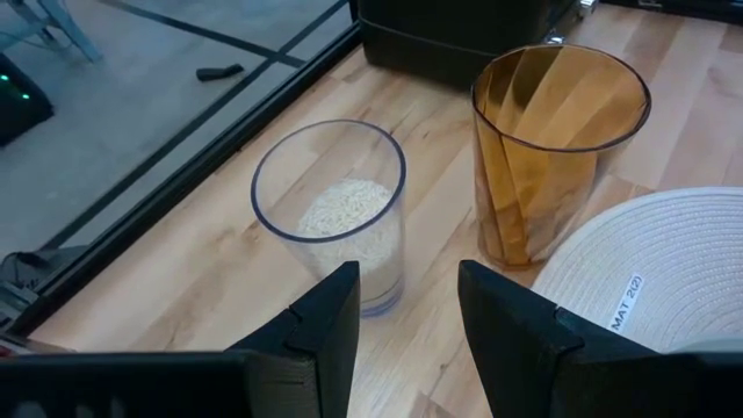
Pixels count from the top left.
Measured at the fingertips, my distance to the amber cup at (x=557, y=151) is 118 mm.
